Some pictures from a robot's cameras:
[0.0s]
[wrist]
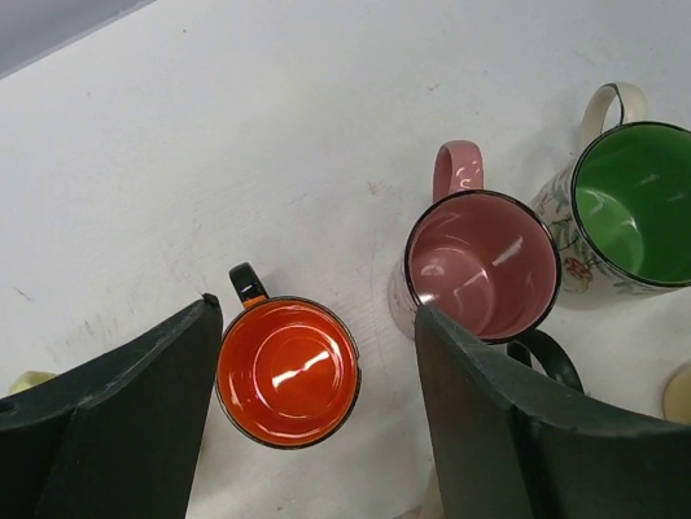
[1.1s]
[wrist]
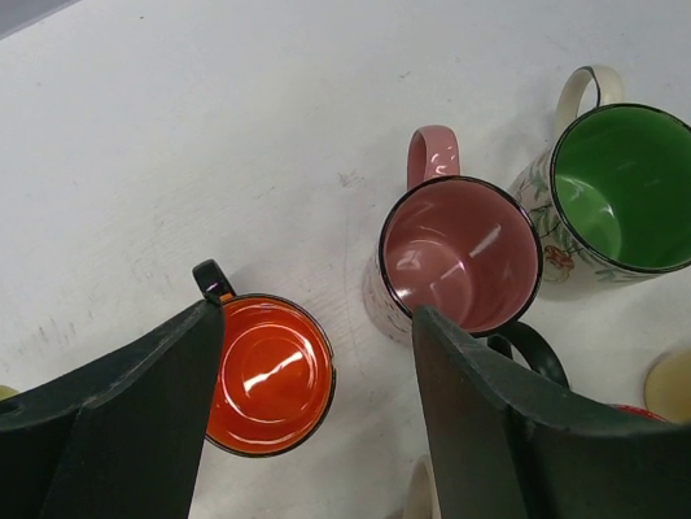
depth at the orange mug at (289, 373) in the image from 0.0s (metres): 0.377
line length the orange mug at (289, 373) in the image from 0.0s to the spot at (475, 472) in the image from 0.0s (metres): 0.300
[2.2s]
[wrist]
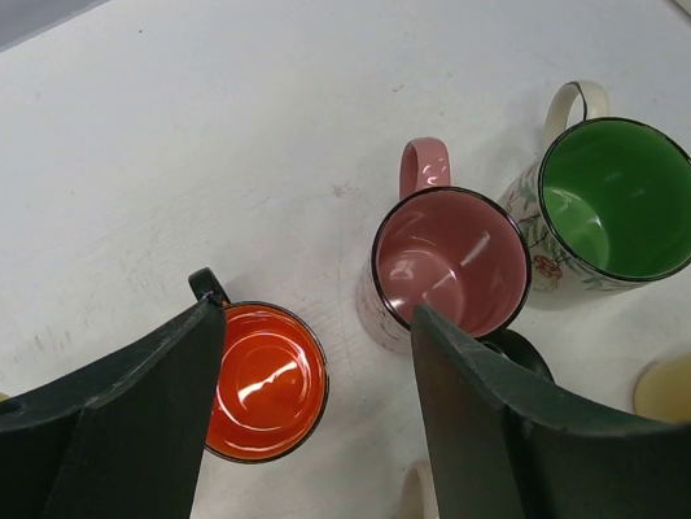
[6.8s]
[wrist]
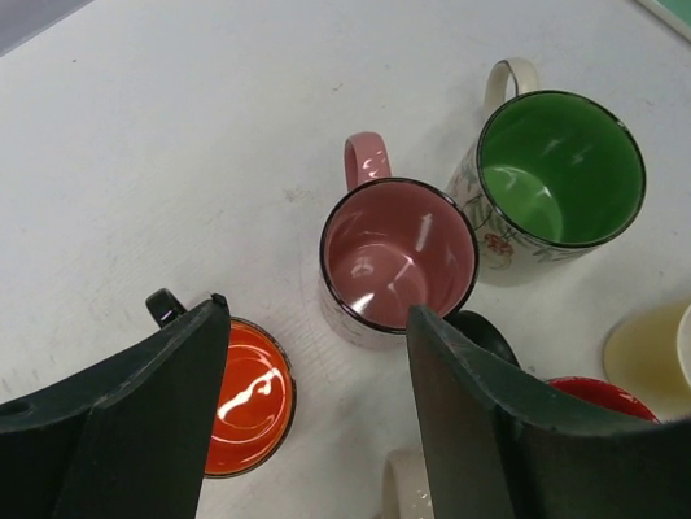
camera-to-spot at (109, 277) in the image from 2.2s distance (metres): 0.378
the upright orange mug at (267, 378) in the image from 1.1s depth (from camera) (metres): 0.356
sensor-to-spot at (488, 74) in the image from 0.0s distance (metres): 0.437
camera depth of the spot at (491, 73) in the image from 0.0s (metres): 0.437
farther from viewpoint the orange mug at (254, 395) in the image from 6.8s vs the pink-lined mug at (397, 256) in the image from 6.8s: pink-lined mug
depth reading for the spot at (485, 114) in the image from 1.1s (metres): 0.414
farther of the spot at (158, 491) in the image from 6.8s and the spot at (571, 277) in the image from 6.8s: spot at (571, 277) in the image from 6.8s
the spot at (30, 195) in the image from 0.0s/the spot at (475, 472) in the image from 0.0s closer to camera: spot at (475, 472) in the image from 0.0s
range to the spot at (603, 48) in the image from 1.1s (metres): 0.432
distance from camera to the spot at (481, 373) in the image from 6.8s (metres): 0.092
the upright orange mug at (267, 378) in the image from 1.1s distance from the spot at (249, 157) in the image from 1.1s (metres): 0.169
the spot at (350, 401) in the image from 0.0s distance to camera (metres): 0.297
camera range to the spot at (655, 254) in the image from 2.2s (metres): 0.327
